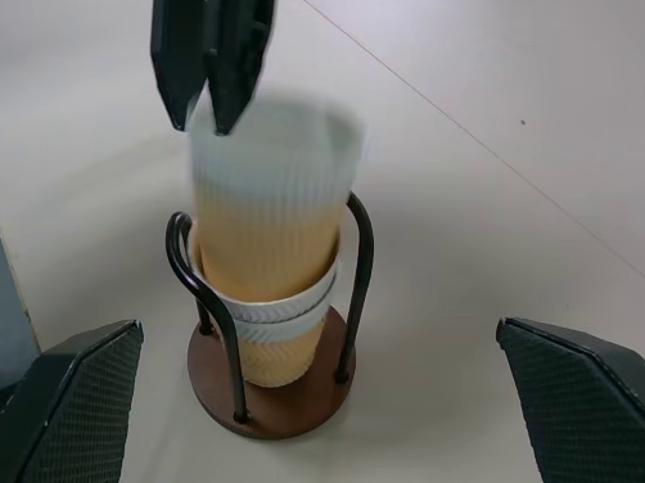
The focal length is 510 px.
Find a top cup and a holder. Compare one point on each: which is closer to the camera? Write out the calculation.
Top cup: pixel (271, 183), depth ~ 17.4 cm
Holder: pixel (292, 410), depth ~ 29.0 cm
Compare the depths: 17.4 < 29.0
Answer: top cup
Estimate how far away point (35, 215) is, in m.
0.394
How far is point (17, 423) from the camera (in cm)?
6.4
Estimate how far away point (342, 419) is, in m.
0.296
